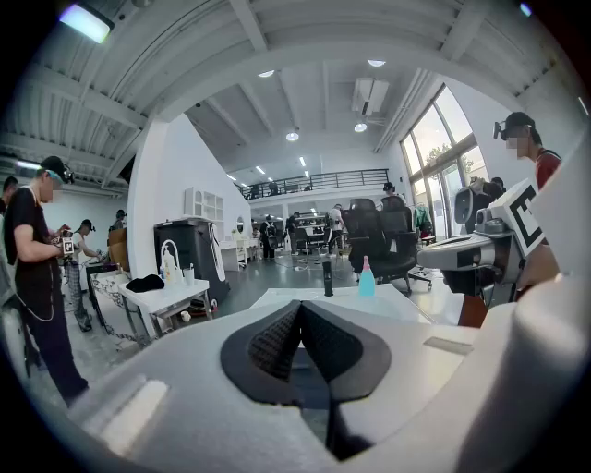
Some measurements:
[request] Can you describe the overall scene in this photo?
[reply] This is a fisheye view of a large, bright workshop-like room with white walls, a high ceiling and a railed upper level at the back. Several people are standing around, some wearing gear on their heads, among tables, office chairs and equipment. A dark two-fingered gripper is in the foreground, with a white table just beyond it.
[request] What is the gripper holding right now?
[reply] Nothing, it's empty.
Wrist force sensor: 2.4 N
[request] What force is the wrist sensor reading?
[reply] The wrist force sensor reads 2.4 N.
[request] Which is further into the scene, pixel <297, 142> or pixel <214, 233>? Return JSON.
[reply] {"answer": "pixel <297, 142>"}
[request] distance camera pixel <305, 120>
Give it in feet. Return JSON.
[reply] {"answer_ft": 17.4}
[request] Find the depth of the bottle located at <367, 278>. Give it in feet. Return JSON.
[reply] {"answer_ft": 2.0}
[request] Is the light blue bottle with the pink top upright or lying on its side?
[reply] Upright.
